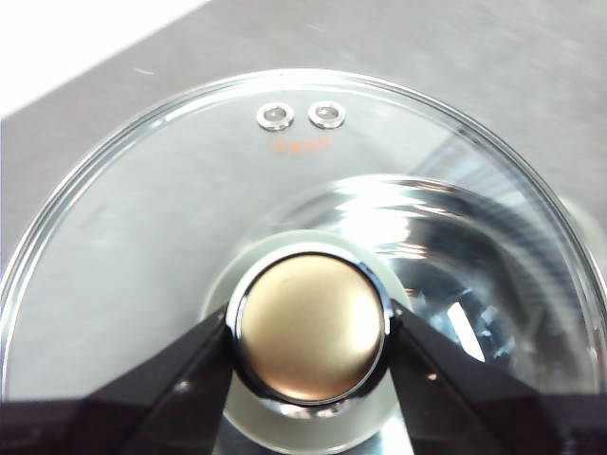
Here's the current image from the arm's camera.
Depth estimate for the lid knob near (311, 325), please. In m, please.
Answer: Approximately 0.108 m.
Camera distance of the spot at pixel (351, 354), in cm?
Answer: Approximately 10.6 cm.
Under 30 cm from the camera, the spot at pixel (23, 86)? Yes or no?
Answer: No.
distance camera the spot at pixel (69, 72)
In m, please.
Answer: Approximately 0.548 m.
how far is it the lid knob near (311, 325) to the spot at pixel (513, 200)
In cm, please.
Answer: Approximately 12.0 cm.
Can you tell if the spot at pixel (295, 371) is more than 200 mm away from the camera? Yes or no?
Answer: No.
